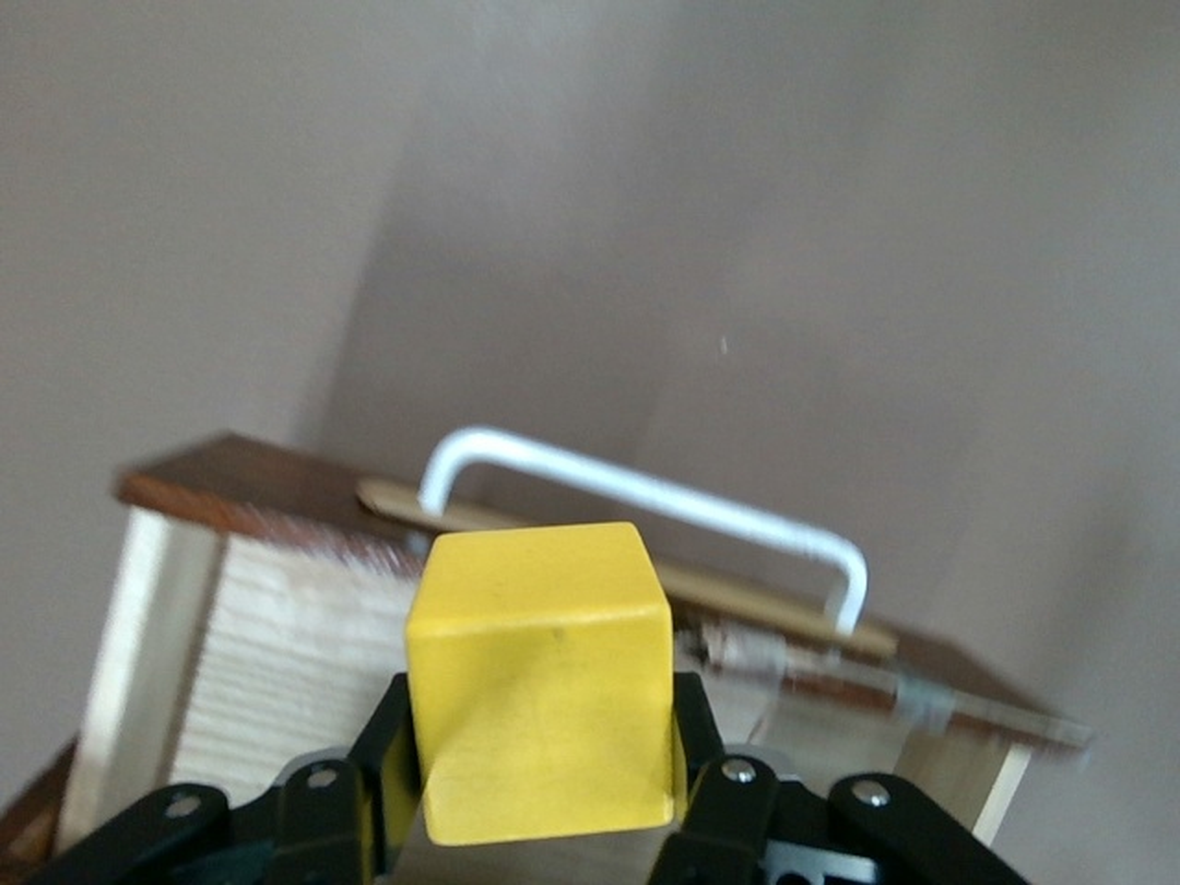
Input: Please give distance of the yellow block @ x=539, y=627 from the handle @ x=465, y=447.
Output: 117 millimeters
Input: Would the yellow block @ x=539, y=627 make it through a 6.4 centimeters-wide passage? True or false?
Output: true
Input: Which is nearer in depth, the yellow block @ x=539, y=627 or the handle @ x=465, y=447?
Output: the yellow block
